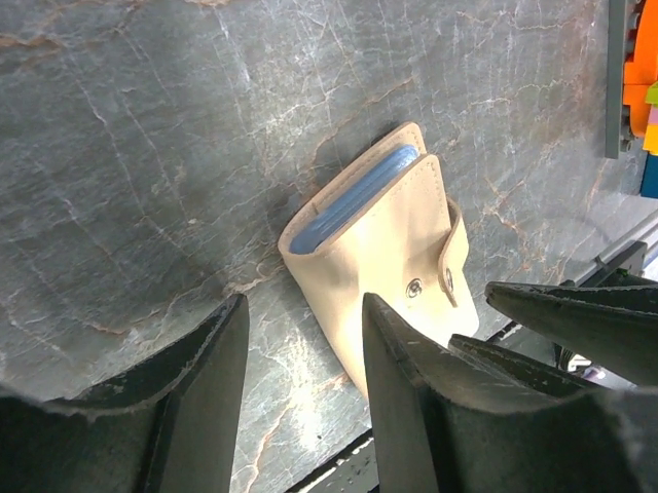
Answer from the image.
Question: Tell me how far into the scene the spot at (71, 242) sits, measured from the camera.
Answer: Around 11.4 cm

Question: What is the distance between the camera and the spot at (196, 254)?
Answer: Around 14.0 cm

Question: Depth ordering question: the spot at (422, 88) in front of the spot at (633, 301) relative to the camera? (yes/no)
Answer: No

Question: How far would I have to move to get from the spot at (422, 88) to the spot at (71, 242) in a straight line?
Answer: Around 14.8 cm

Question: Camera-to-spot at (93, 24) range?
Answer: Around 10.4 cm

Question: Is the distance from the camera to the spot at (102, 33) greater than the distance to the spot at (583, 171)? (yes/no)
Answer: No

